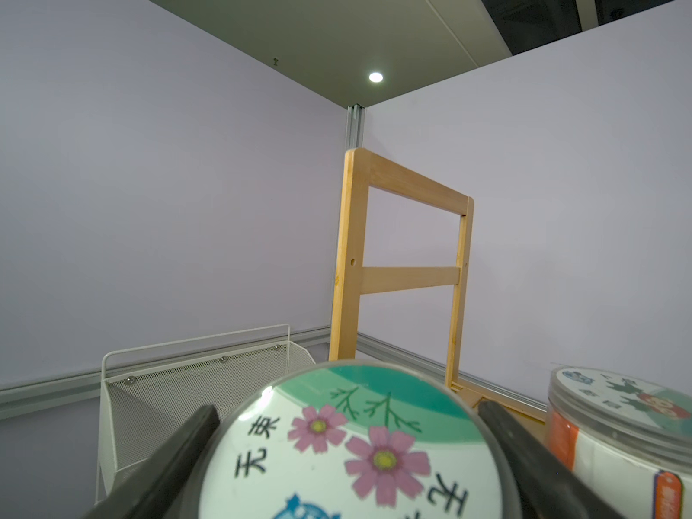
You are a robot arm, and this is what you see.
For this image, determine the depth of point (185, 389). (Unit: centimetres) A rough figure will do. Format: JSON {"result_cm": 50}
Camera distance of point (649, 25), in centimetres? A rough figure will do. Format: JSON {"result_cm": 38}
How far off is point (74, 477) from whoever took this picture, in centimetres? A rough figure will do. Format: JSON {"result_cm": 42}
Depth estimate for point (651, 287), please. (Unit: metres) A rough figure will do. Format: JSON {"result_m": 0.38}
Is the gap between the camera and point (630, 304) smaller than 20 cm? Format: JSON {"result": false}
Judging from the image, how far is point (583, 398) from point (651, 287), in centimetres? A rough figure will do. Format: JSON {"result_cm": 34}
